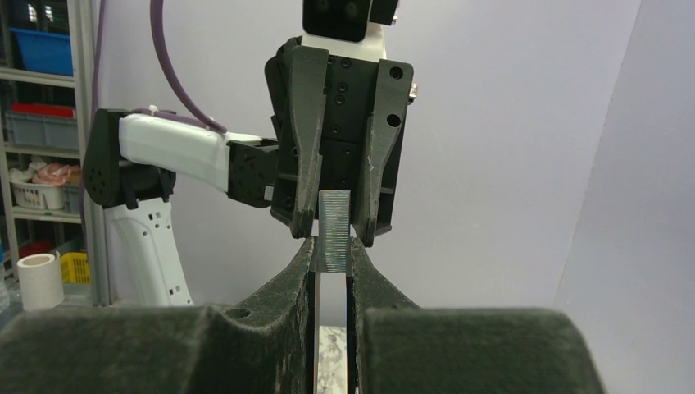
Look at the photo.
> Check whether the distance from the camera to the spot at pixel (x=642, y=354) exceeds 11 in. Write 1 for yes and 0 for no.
1
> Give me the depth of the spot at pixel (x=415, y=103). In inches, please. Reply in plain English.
From the lens, the spot at pixel (x=415, y=103) is about 28 in away.
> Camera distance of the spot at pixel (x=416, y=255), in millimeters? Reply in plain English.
The spot at pixel (x=416, y=255) sits 806 mm from the camera.
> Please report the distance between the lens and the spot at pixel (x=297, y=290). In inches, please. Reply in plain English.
From the viewpoint of this photo, the spot at pixel (x=297, y=290) is 3 in away.
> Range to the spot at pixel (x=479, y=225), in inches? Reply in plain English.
Measured from the camera, the spot at pixel (x=479, y=225) is 31 in away.
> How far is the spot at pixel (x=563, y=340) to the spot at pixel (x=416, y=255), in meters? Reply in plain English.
The spot at pixel (x=563, y=340) and the spot at pixel (x=416, y=255) are 0.79 m apart.
